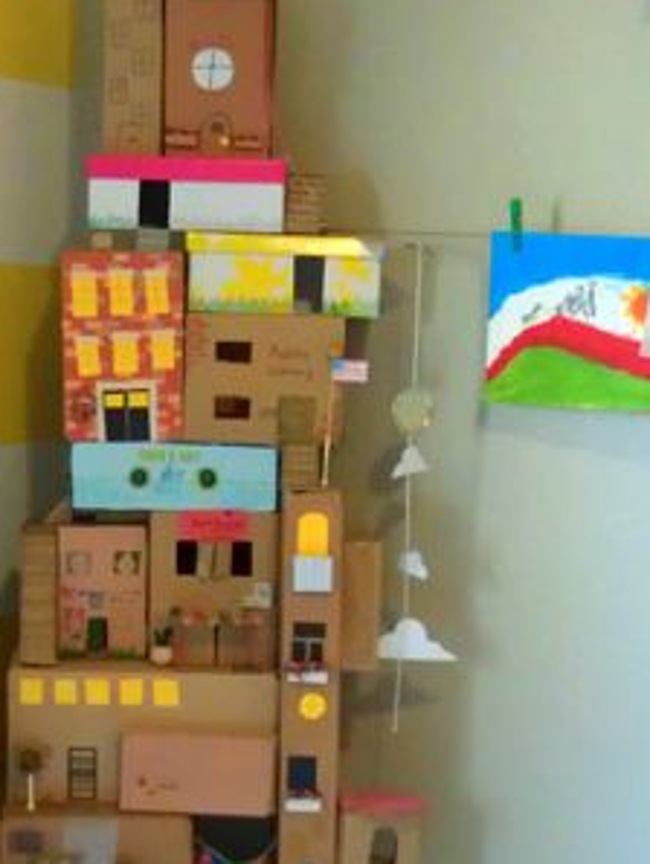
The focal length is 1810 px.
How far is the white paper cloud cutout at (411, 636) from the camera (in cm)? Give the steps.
Edge pixels: (377, 654), (455, 654)
Physical size ≈ 11.1 cm
Apparent size = 455 - 377 = 78 px
Depth = focal length * physical size / apparent size = 1810 * 11.1 / 78 = 257.6 cm
